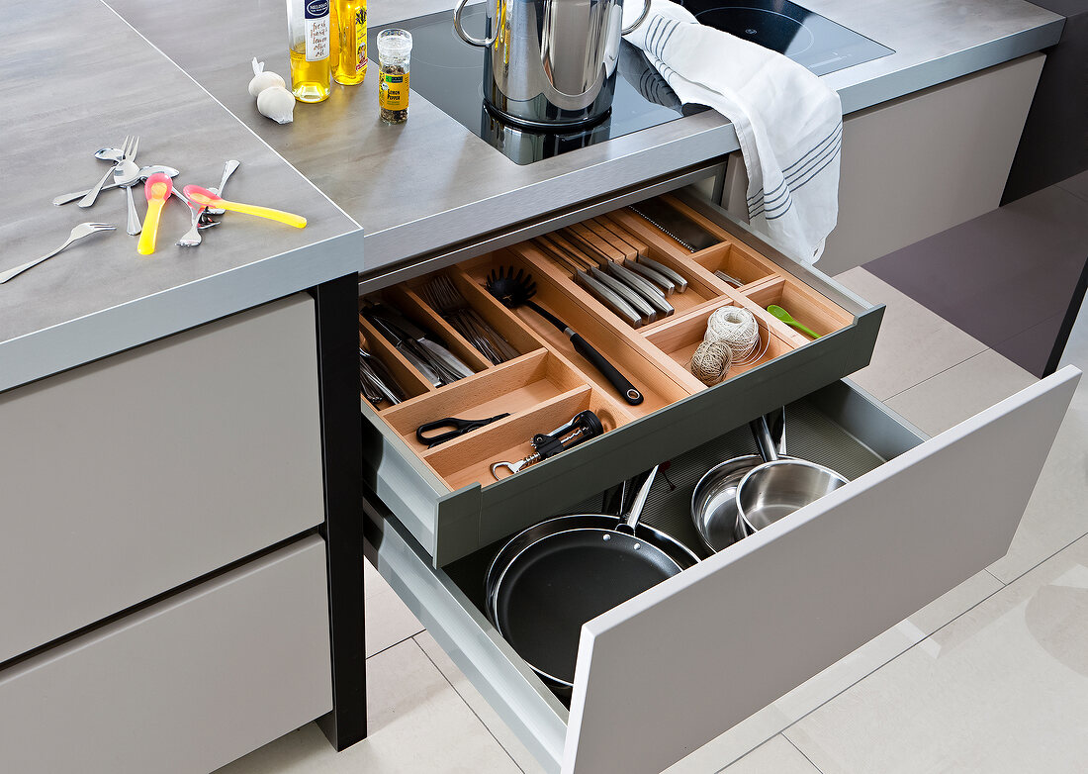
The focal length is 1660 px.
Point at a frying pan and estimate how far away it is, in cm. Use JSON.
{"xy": [575, 580], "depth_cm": 239.0}
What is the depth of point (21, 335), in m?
1.819
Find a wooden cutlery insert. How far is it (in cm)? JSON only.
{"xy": [555, 357], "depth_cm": 231.6}
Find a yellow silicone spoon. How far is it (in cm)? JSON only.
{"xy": [241, 208], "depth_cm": 198.2}
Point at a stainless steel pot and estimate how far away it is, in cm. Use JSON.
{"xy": [779, 484], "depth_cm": 245.0}
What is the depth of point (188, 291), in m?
1.894
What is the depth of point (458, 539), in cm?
208.5
